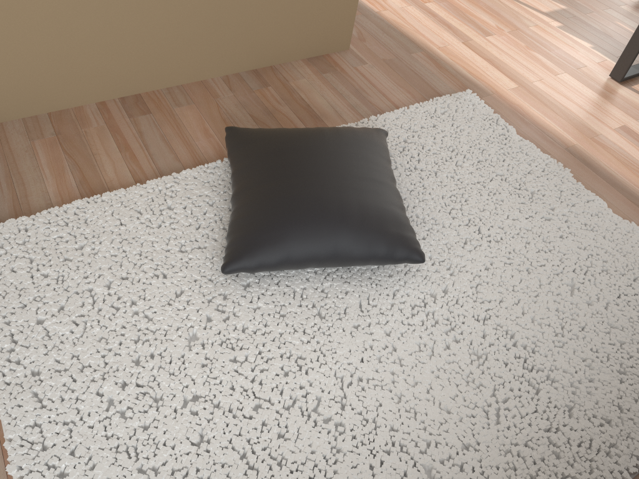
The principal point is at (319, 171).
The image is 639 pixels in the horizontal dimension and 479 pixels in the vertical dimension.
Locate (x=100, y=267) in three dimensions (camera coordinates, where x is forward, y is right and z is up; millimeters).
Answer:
(1536, -614, -269)

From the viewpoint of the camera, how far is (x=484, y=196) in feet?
6.41

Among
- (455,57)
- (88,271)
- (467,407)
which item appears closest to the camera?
(467,407)

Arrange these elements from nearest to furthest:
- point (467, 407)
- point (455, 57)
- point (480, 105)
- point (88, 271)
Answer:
point (467, 407) < point (88, 271) < point (480, 105) < point (455, 57)

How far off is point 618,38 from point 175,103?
8.23ft

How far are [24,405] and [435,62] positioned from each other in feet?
7.06

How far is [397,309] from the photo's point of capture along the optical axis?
1.56 meters

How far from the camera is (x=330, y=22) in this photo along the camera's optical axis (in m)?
2.46

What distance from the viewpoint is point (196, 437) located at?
4.06 ft

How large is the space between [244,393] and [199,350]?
16cm

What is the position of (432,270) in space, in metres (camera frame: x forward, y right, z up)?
(1.68, 0.34, -0.30)

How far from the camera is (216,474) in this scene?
1.19m

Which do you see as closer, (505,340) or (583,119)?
(505,340)

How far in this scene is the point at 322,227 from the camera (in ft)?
5.06

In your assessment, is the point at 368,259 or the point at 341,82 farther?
the point at 341,82

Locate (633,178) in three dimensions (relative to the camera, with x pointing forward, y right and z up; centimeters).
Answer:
(220, 126, -3)

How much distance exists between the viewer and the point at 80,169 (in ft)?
6.02

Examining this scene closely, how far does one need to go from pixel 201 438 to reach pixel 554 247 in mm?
1242

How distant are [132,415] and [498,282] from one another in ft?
3.57

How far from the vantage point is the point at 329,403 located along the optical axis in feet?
4.38

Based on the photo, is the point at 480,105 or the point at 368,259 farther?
the point at 480,105

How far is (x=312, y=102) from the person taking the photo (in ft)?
7.50

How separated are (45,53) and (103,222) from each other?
26.3 inches
